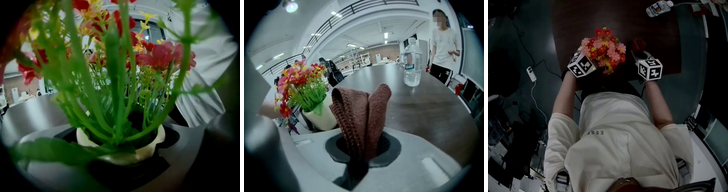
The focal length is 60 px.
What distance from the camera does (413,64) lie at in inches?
5.78

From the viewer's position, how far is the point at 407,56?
15.8 cm
